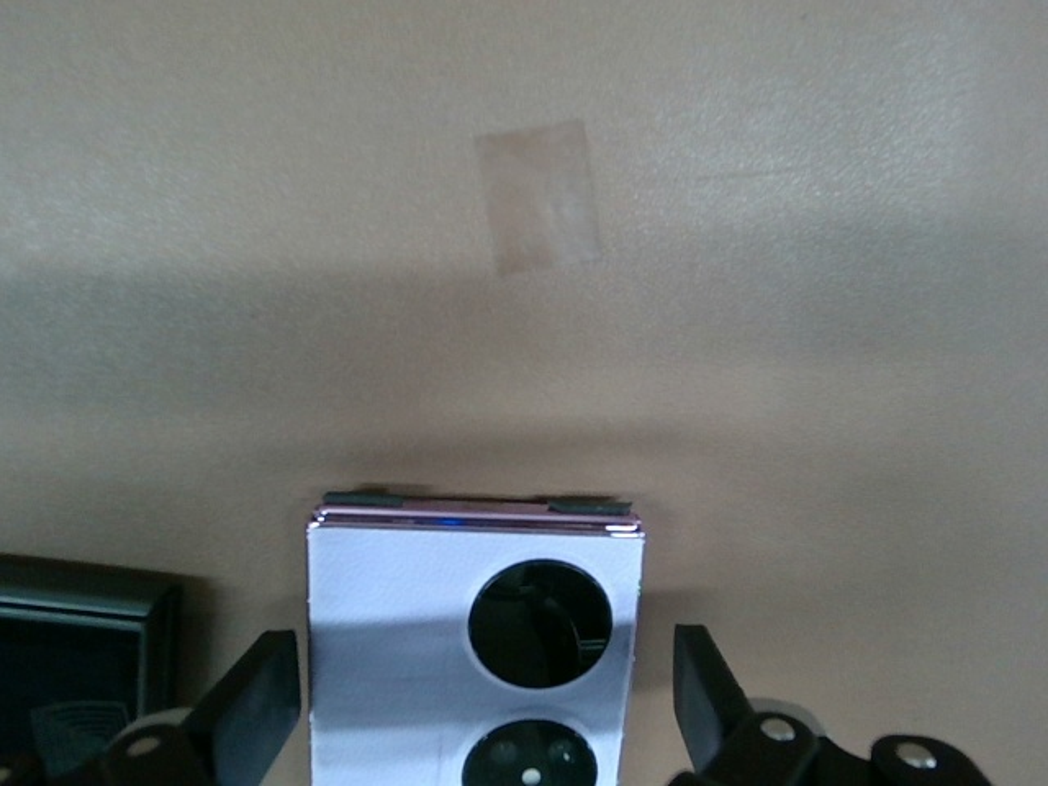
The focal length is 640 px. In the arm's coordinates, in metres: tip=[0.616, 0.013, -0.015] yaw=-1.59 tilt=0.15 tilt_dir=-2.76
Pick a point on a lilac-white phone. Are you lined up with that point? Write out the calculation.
Lilac-white phone: at (477, 655)
Where the gripper would land: (489, 640)
Gap right in the image: about -0.002 m
Gap up in the image: about 0.011 m (as if seen from straight overhead; perspective puts the point's pixel below the landing spot)
Image right, in the arm's axes = (cos(yaw), sin(yaw)) = (cos(-1.59), sin(-1.59)) = (-0.019, -1.000)
Image up, in the arm's axes = (-sin(yaw), cos(yaw)) = (1.000, -0.019)
Move = gap right * image right + gap up * image up = -0.002 * (-0.019, -1.000) + 0.011 * (1.000, -0.019) = (0.011, 0.002) m
Target = tip + move = (0.616, 0.013) + (0.011, 0.002) = (0.627, 0.015) m
Distance to move = sqrt(0.011^2 + 0.002^2) = 0.011 m
Lined up (within 0.02 m)? 0.011 < 0.02, so yes
